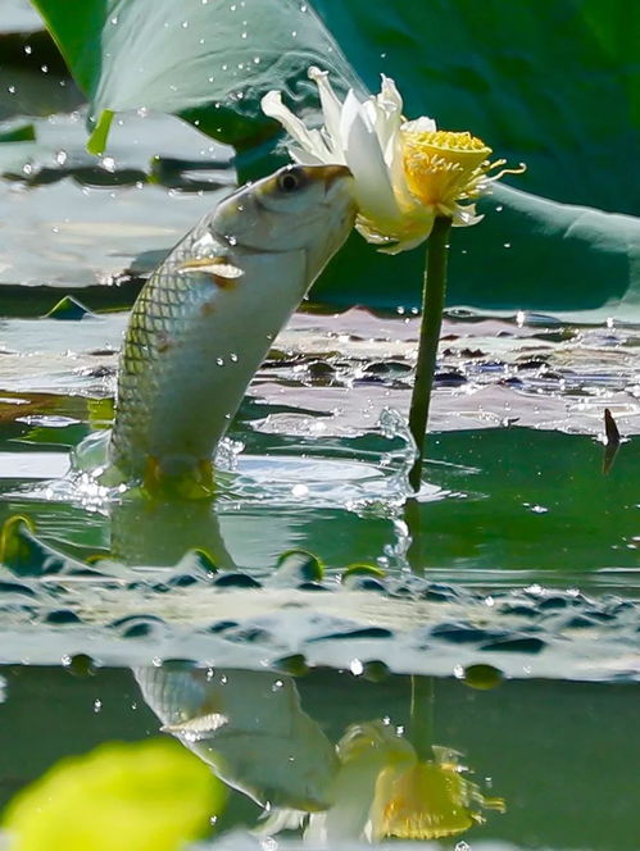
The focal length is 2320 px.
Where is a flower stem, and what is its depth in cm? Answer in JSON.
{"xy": [427, 338], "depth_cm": 202.3}
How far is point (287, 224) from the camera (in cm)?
203.3
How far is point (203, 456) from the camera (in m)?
2.119
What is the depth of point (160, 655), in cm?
157.8
